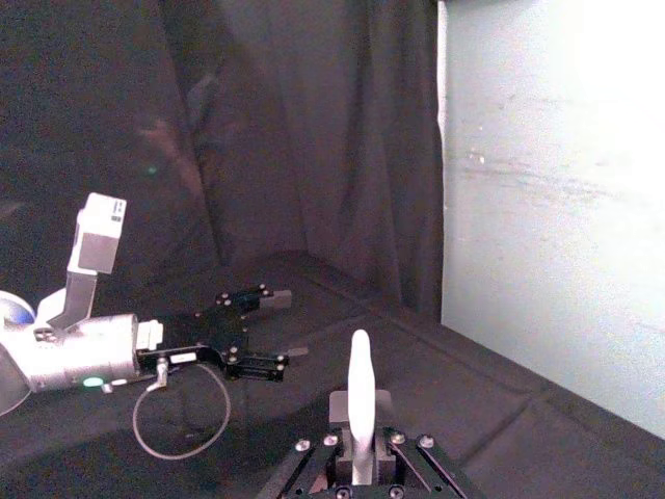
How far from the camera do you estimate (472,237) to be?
0.871 metres

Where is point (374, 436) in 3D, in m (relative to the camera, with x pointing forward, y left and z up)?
(0.138, -0.014, -0.063)

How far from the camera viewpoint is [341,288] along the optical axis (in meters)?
0.717

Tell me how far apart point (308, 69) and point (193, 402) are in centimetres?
61.5

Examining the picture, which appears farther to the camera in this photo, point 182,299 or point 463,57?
point 463,57

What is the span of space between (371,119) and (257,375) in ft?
2.022

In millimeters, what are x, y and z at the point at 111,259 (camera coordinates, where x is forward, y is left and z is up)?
(282, 152, -6)

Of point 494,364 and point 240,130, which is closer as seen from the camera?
point 494,364

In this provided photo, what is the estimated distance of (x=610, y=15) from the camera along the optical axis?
0.572 metres

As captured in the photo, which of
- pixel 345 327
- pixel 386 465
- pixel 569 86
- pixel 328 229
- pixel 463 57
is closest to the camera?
pixel 386 465

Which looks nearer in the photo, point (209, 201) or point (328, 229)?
point (209, 201)

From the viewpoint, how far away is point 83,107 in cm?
65.4

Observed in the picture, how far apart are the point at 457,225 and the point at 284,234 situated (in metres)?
0.380

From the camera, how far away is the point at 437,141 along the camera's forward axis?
2.767 feet

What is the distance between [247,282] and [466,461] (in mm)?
506

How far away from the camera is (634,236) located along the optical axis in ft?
2.029

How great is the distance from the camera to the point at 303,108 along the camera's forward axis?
0.803m

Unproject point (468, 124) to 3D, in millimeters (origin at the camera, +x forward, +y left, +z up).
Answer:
(808, -270, 250)

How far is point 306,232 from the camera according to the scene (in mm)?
902

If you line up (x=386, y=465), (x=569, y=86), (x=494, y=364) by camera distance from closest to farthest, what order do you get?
(x=386, y=465) < (x=494, y=364) < (x=569, y=86)

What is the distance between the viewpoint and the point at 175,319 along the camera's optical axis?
39.0 centimetres

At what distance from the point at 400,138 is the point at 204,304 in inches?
19.87

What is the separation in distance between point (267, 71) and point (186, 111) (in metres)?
0.167
